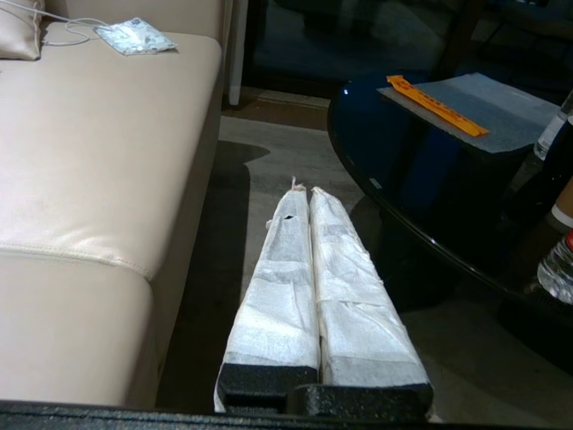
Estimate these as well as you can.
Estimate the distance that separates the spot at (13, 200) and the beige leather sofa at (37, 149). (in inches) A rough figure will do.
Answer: 4 in
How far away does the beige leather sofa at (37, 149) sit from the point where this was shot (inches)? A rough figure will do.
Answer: 21 in
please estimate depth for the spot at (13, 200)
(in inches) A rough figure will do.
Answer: 18 in
